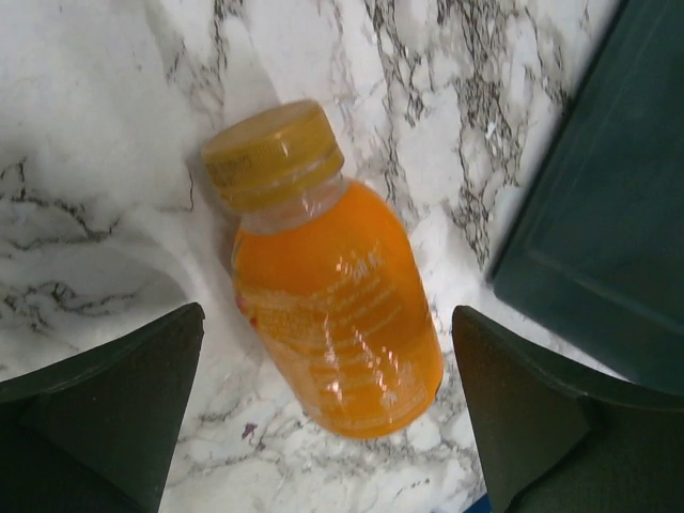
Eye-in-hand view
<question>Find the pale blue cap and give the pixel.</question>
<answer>I can't spot any pale blue cap.</answer>
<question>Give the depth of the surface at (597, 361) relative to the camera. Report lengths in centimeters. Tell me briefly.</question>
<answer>Estimated at 21.9 cm.</answer>
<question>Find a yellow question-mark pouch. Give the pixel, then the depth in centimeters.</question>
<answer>I can't see the yellow question-mark pouch here.</answer>
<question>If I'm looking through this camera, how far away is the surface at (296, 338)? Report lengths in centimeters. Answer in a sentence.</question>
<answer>The depth is 13.4 cm.</answer>
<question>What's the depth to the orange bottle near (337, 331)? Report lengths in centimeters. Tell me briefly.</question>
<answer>Around 12.9 cm.</answer>
